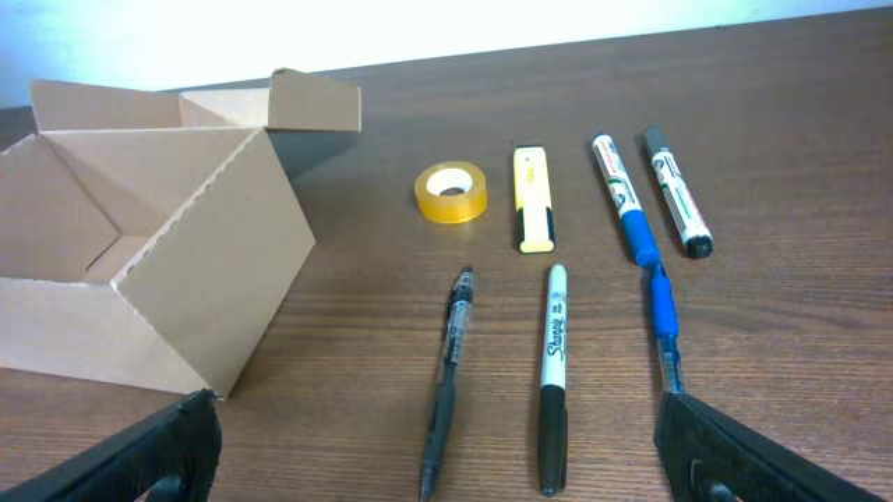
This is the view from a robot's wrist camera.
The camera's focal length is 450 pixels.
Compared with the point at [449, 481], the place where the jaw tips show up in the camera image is higher.
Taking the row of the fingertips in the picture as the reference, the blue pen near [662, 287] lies above it.
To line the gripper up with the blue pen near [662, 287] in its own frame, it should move 125mm to the right and 57mm down.
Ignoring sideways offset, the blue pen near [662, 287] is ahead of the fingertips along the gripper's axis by 156mm.
